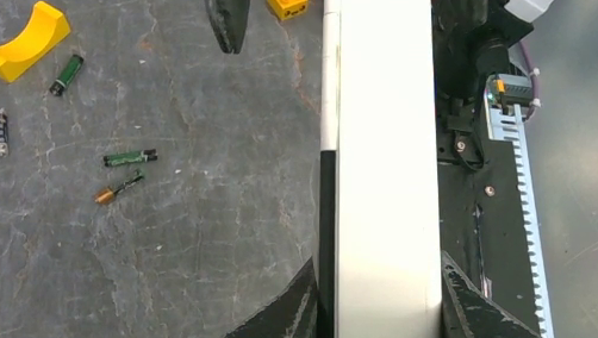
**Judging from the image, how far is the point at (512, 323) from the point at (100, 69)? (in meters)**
About 0.507 meters

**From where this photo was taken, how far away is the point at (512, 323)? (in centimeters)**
About 8.6 centimeters

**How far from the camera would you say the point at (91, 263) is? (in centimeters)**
About 44.5 centimeters

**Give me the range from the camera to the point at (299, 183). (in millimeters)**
About 491 millimeters

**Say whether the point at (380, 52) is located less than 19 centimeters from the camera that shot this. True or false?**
True

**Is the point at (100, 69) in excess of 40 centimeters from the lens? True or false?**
True

